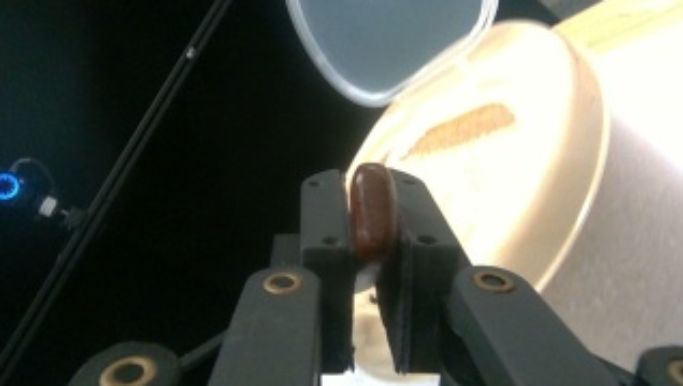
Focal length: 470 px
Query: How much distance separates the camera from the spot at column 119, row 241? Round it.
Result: 44 inches
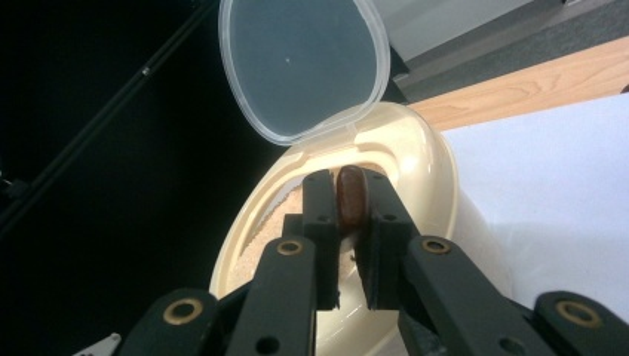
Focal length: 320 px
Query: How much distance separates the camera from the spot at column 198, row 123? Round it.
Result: 48 inches
